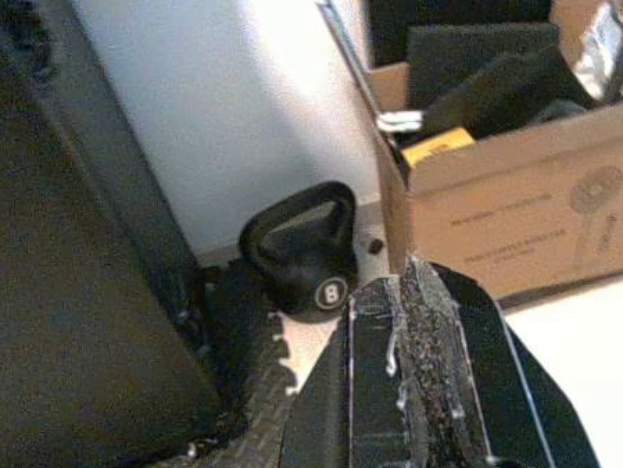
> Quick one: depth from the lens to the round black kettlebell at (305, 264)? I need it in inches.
36.1 in.
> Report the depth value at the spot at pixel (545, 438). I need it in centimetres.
6.3 cm.
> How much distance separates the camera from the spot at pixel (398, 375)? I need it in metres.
0.070 m.
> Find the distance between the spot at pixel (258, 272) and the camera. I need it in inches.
36.3 in.
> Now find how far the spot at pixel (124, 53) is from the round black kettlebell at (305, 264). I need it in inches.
16.2 in.
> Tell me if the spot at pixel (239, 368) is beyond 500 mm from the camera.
Yes.
